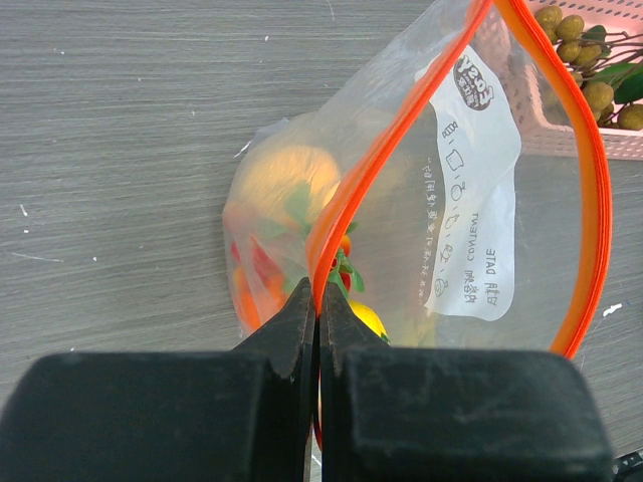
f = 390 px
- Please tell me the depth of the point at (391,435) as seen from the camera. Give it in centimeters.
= 3
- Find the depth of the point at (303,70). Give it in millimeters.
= 401
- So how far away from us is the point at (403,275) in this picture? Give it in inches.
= 15
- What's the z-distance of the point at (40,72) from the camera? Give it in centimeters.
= 34
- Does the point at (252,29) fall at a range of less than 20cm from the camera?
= no
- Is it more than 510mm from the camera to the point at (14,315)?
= no
